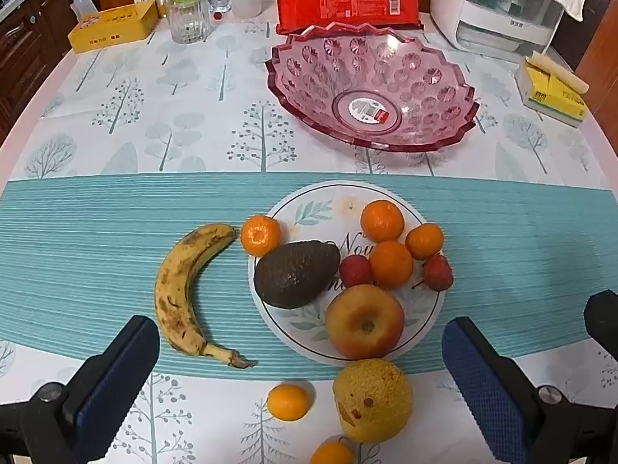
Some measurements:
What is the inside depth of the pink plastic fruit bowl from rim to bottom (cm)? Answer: 7 cm
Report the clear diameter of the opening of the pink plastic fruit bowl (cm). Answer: 26 cm
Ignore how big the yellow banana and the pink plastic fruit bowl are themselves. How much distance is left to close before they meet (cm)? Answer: 14 cm
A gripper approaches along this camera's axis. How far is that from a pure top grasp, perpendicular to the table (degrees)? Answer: 29 deg
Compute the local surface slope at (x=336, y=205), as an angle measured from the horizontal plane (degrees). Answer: 0 deg
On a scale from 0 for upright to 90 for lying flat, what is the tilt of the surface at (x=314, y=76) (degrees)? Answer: 51 deg
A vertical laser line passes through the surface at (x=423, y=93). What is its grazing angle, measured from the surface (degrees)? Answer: 52 deg
